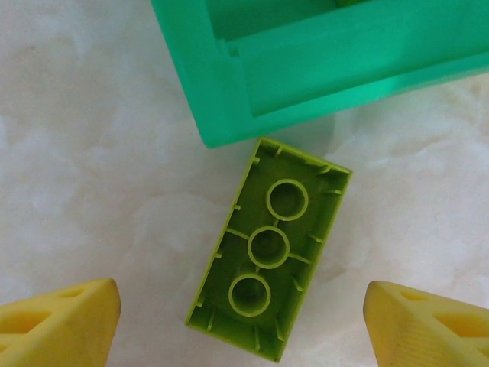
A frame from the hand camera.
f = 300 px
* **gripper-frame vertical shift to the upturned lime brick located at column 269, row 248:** up 0.007 m
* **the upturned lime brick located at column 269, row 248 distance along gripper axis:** 0.015 m
